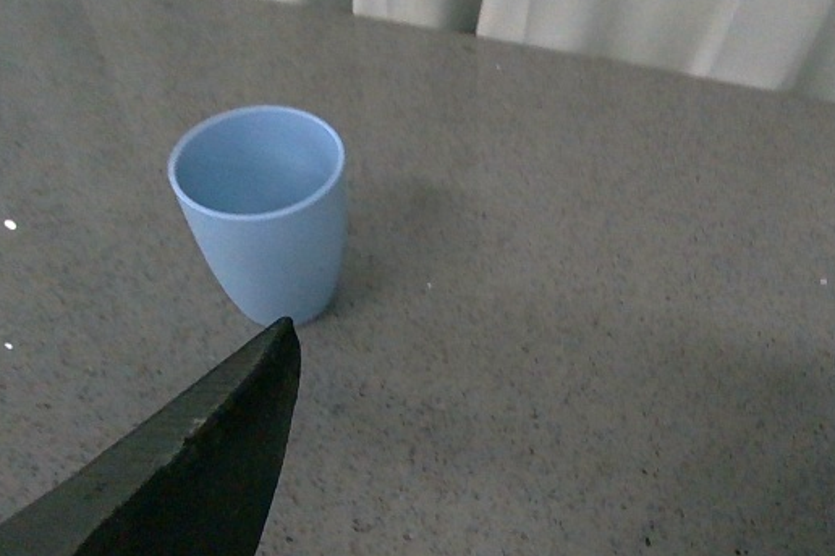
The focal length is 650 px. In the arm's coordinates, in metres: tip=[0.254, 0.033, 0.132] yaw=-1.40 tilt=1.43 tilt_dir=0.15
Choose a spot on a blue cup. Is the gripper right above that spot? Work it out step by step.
Blue cup: at (256, 172)
Spot straight below the gripper: below the picture
Error right in the picture: about -0.122 m
Error up in the picture: about 0.208 m
Picture right, in the arm's axes = (cos(yaw), sin(yaw)) = (cos(-1.40), sin(-1.40)) = (0.170, -0.985)
Picture up, in the arm's axes = (-sin(yaw), cos(yaw)) = (0.985, 0.170)
Move = error right * picture right + error up * picture up = -0.122 * (0.170, -0.985) + 0.208 * (0.985, 0.170) = (0.184, 0.156) m
Target = tip + move = (0.254, 0.033) + (0.184, 0.156) = (0.438, 0.189) m
Distance to move = sqrt(0.184^2 + 0.156^2) = 0.241 m
Lined up (within 0.02 m)? 0.241 >= 0.02, so no
